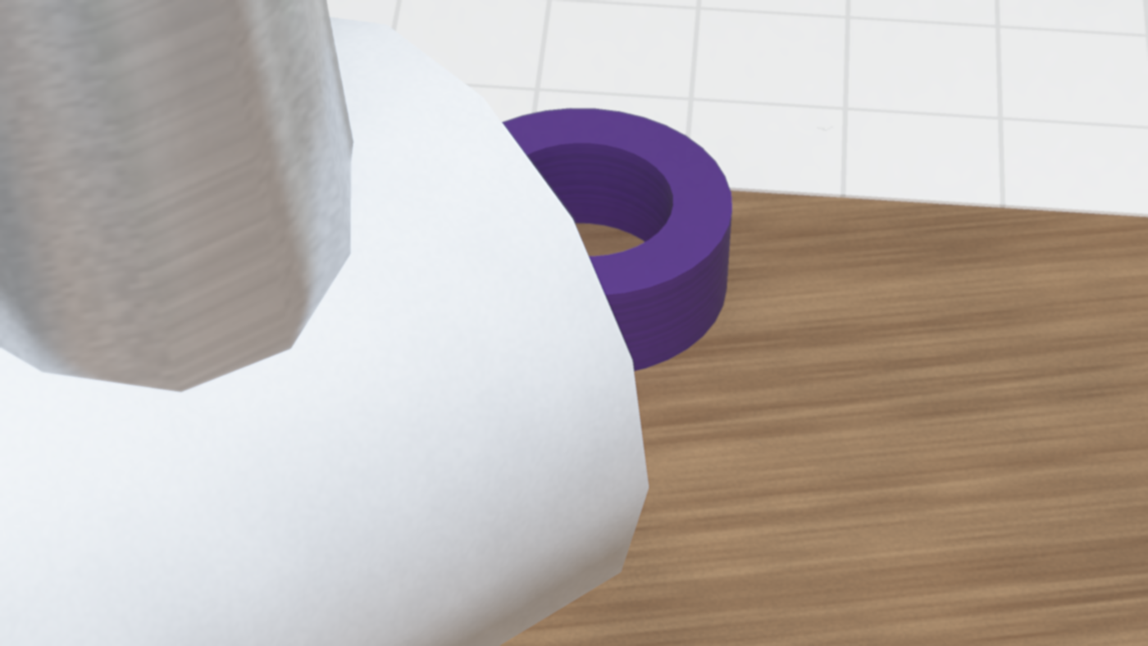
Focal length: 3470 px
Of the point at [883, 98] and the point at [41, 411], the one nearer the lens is the point at [41, 411].
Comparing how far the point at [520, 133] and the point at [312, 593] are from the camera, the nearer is the point at [312, 593].
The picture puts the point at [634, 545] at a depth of 581 millimetres.
